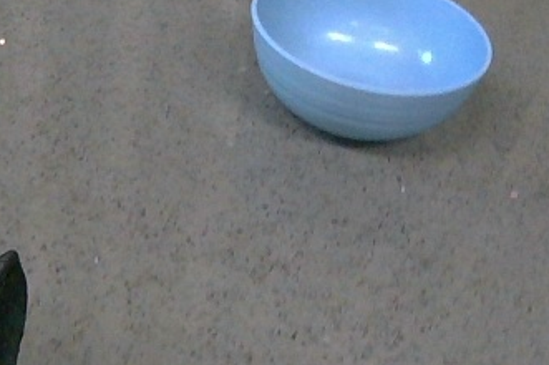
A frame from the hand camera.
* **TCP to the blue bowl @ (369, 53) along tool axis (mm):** 318
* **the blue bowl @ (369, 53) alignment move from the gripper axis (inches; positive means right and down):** (3.1, 3.8)
